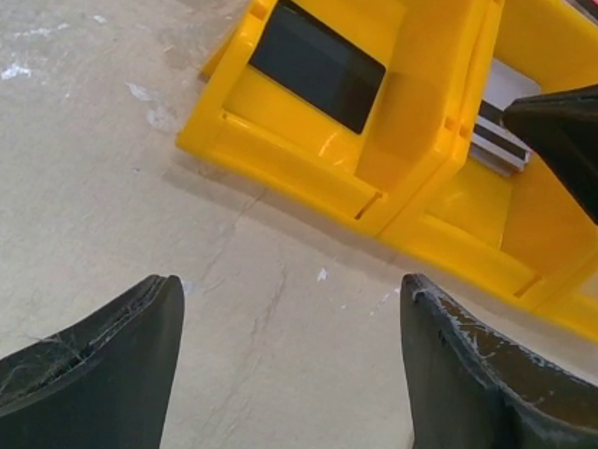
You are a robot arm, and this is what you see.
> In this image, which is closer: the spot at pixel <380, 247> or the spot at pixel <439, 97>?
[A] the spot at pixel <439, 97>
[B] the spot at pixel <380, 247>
A
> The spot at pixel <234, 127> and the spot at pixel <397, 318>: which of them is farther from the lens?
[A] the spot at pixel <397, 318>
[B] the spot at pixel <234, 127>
A
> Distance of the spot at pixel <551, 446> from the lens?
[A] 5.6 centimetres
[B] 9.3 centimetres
A
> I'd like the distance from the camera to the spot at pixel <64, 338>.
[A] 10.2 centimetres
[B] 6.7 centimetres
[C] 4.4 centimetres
A
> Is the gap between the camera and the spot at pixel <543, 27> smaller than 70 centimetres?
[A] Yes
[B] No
A
